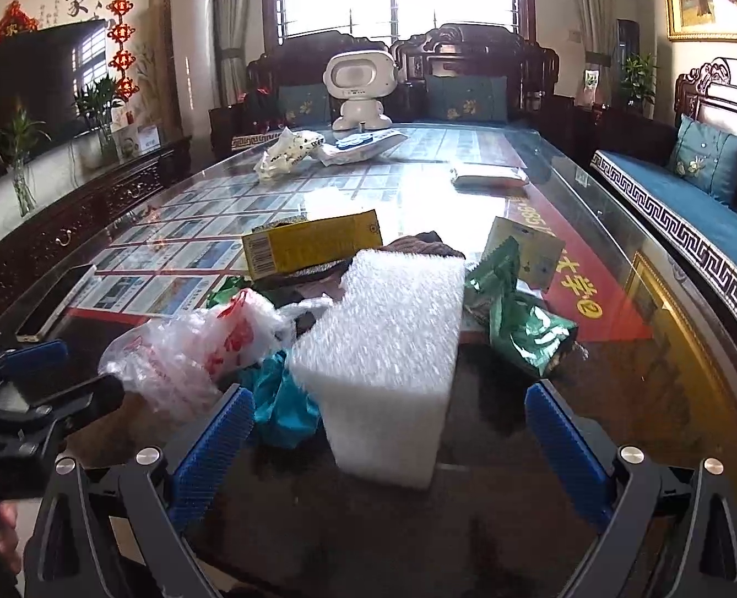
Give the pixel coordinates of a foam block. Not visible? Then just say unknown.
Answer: (390,350)
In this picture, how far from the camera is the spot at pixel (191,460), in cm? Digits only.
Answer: 7.0
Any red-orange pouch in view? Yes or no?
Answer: no
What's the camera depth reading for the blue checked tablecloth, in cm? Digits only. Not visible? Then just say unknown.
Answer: unknown
